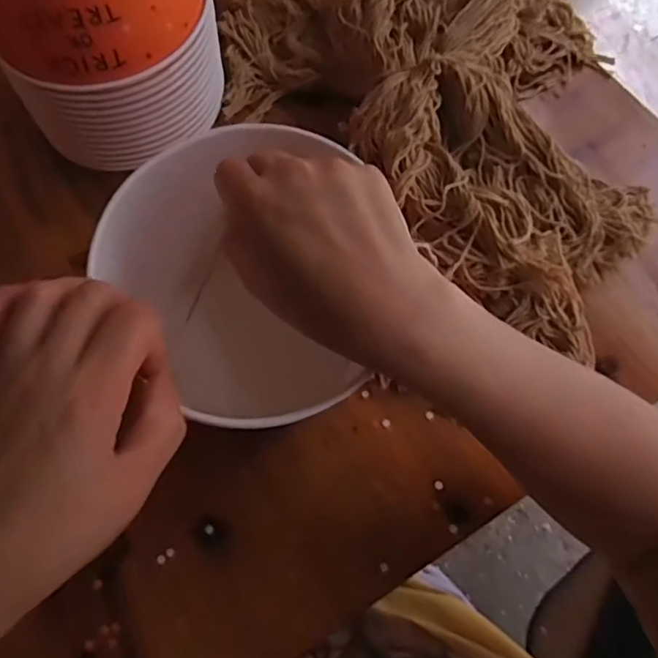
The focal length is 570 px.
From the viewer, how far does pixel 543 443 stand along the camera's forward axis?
0.28 m

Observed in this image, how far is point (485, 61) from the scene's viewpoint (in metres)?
0.44

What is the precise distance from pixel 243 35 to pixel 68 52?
20.1 centimetres

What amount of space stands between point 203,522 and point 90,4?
1.062 ft

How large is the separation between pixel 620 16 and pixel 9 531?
1783mm

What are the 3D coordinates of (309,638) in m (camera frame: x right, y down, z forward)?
(-0.015, 0.180, 0.364)

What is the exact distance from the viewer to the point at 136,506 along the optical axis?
23.3cm

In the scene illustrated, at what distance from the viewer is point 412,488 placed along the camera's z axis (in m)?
0.40

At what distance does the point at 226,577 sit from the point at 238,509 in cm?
3.9

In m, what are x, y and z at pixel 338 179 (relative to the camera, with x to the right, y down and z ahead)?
(0.003, -0.068, 0.253)

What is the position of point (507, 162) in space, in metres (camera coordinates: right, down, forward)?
(0.123, -0.121, 0.410)

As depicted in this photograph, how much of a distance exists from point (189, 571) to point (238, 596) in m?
0.03

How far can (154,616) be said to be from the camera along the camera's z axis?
1.186 ft

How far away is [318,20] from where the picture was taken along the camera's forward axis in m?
0.48

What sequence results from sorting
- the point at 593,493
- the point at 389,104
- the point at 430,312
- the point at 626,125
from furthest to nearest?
the point at 626,125 → the point at 389,104 → the point at 593,493 → the point at 430,312

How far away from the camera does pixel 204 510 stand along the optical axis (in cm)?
37.7

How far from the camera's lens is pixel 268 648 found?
36.1 cm

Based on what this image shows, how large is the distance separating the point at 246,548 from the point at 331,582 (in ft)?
0.18

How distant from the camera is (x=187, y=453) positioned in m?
0.38

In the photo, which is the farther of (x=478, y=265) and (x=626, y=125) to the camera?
(x=626, y=125)

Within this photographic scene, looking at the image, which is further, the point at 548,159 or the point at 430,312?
the point at 548,159

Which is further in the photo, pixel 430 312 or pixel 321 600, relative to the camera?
pixel 321 600

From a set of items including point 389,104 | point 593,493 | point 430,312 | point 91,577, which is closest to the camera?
point 430,312
